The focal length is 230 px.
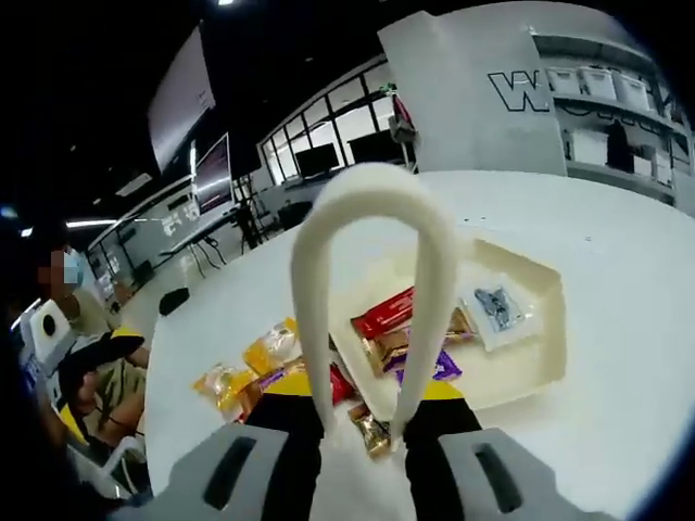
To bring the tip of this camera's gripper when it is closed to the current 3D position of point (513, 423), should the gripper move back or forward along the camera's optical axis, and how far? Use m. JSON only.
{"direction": "back", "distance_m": 0.027}

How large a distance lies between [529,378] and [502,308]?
68mm

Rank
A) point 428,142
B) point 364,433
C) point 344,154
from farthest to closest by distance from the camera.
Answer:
point 344,154, point 428,142, point 364,433

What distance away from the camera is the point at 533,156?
5.307 feet

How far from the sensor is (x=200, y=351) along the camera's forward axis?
0.25 metres

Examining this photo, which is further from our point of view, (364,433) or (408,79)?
(408,79)

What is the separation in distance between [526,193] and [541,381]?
537 mm

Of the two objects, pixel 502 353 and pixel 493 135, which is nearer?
pixel 502 353

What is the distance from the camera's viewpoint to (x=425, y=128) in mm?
2178

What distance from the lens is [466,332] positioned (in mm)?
167

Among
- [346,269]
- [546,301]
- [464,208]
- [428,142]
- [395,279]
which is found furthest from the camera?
[428,142]

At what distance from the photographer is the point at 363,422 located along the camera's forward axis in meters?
0.13

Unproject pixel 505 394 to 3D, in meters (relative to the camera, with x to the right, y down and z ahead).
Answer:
(0.102, 0.087, 0.122)

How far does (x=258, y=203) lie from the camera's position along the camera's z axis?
420.8 centimetres

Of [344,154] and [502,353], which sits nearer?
[502,353]

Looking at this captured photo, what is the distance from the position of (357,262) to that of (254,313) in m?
0.18

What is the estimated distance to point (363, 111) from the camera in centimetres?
324.1

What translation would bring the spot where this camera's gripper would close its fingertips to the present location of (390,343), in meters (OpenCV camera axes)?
(0.012, 0.001, 0.047)

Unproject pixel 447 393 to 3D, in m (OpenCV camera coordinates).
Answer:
(0.038, 0.053, 0.084)

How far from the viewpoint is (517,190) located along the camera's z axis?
19.49 inches

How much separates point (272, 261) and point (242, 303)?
6.01 inches

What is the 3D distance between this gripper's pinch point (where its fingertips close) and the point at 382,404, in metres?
0.04

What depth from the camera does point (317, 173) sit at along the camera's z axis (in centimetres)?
269.4

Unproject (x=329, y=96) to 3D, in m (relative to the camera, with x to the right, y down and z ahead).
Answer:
(-0.599, -3.368, 3.403)

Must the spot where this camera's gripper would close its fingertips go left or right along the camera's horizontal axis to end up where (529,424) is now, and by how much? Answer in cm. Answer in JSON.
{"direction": "right", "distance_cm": 9.9}

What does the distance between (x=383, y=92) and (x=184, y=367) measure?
3977 mm

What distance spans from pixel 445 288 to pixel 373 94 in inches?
161.72
